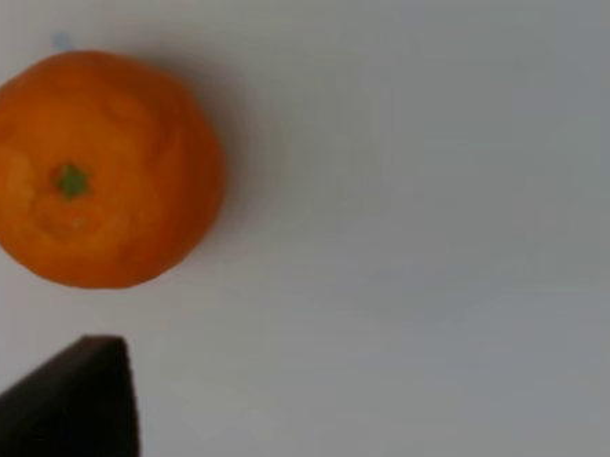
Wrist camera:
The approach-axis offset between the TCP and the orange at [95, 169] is 12.2 centimetres.
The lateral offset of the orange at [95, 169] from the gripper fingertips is 9.8 centimetres left.
